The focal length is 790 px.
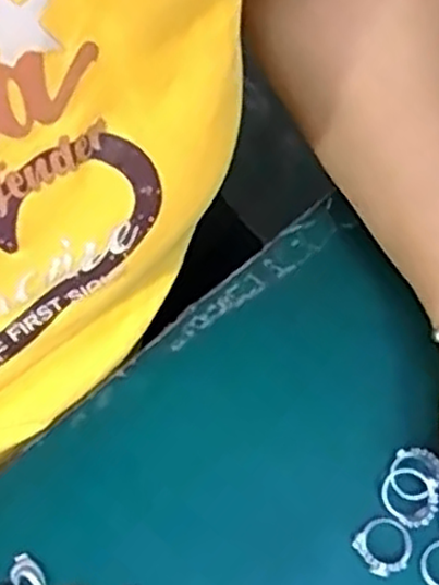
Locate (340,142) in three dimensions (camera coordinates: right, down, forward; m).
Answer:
(0.051, -0.063, 0.333)

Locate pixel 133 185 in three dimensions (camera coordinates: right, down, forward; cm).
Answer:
(-2.6, -3.2, 24.9)

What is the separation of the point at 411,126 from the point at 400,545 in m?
0.170

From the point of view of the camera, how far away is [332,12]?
1.007 feet

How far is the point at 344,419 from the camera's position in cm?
34.4

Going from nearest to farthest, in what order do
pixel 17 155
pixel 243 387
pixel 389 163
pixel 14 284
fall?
pixel 17 155 < pixel 14 284 < pixel 389 163 < pixel 243 387

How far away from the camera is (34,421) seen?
32.5 cm

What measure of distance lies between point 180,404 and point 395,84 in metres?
0.162

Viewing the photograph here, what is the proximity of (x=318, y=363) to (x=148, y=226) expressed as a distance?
12.7 cm

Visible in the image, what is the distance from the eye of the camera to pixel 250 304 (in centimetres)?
36.8

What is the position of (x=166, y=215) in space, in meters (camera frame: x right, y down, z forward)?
(-0.017, -0.025, 0.267)

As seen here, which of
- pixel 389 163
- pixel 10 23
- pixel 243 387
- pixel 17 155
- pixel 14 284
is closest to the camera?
pixel 10 23

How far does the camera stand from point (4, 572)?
0.323 meters

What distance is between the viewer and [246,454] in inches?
13.42

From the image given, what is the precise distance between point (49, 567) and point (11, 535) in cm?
2.1

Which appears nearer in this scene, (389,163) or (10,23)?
(10,23)

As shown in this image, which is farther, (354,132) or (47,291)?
(354,132)

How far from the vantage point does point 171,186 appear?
0.261 meters

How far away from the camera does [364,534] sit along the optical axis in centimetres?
32.0

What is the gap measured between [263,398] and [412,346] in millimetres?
70

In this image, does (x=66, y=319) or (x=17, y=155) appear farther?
(x=66, y=319)

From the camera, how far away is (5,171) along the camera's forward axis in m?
0.227

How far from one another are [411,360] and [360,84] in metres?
0.120
